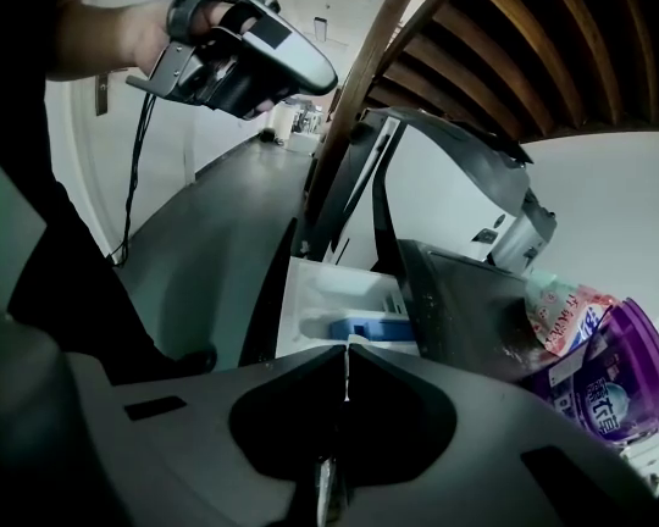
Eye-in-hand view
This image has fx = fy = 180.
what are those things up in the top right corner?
curved brown wooden slats
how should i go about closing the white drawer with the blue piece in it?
push it straight in from the middle of its front, gently, so nothing inside spills.
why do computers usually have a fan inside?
it moves air over the hot parts so they don't overheat.
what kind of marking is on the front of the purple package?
white printed characters
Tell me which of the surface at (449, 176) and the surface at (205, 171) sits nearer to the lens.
the surface at (449, 176)
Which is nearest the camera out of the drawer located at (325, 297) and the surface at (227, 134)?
the drawer located at (325, 297)
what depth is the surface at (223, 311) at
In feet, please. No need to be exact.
3 feet
